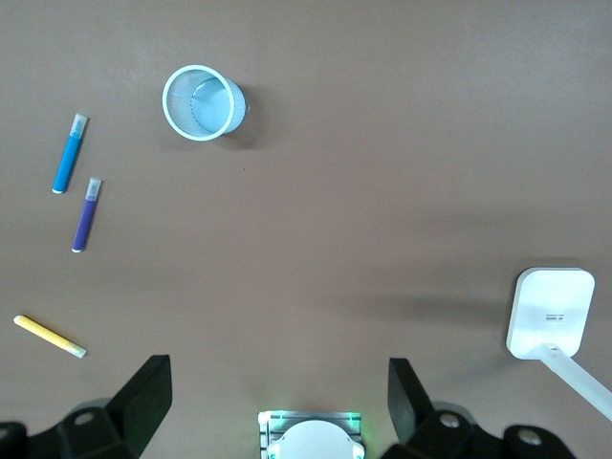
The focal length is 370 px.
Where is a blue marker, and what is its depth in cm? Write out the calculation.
Position in the image: (60, 184)
Edge pixels: (57, 192), (82, 115)
Size in the image = √((82 - 57)² + (192 - 115)²) = 81 px
Real size ≈ 13.0 cm
Distance = focal length × real size / size in the image = 370 × 13.0 / 81 = 59.4 cm
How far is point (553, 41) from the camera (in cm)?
51.4
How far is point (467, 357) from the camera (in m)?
0.659
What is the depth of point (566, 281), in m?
0.595
